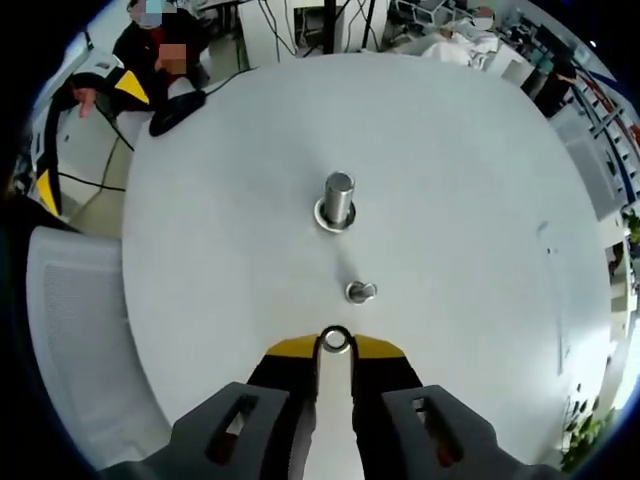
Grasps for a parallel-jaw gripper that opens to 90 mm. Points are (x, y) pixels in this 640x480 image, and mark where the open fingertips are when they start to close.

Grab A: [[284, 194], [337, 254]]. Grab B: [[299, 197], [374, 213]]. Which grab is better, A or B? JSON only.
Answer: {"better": "B", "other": "misses"}

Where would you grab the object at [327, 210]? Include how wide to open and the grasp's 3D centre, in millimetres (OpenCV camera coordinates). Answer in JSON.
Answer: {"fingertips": [[311, 200], [362, 209]], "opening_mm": 39, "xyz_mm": [7, -30, 158]}

